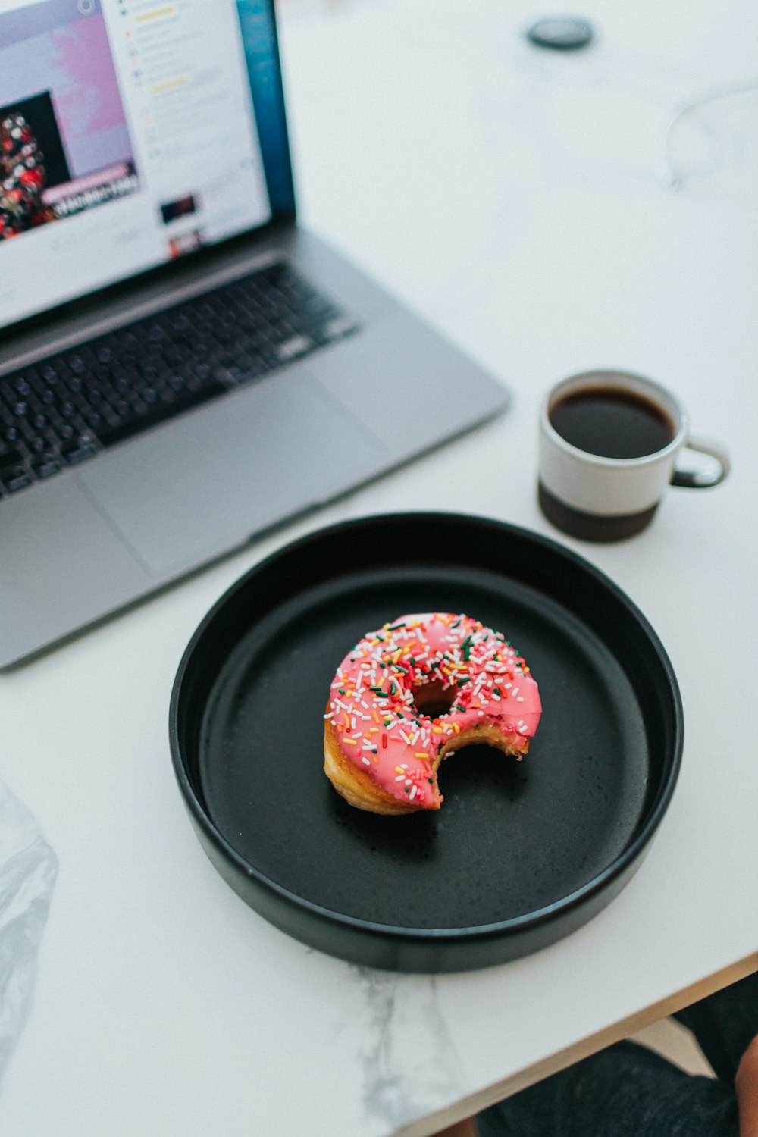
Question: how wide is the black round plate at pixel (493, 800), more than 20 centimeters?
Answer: Yes.

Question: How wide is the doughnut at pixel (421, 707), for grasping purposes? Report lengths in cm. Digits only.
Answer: 8.6

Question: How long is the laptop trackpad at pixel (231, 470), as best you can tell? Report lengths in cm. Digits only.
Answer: 15.2

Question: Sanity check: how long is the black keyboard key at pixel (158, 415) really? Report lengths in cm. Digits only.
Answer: 7.9

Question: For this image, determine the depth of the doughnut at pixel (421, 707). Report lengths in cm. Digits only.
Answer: 71.7

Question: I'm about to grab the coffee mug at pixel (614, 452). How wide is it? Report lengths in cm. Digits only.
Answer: 8.9

